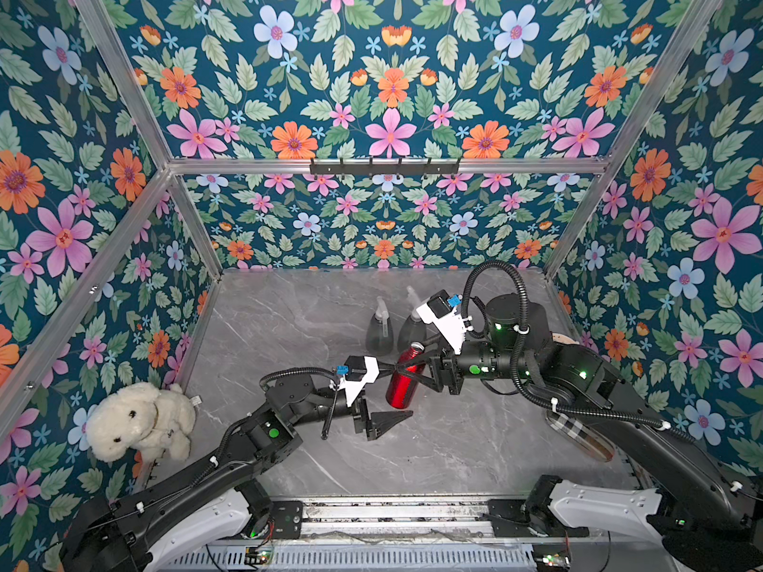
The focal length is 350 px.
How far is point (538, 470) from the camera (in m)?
0.822
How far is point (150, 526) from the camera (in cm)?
42.6
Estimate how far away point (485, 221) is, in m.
1.115
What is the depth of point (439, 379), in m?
0.523
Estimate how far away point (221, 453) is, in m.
0.514
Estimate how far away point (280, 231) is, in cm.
114.3
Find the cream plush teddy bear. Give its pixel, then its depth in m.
(137, 417), 0.735 m
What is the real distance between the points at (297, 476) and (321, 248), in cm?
70.4
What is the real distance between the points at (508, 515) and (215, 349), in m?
0.869
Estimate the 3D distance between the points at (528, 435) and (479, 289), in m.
0.487
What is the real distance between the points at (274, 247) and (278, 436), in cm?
77.1
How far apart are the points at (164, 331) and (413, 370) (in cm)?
76.2
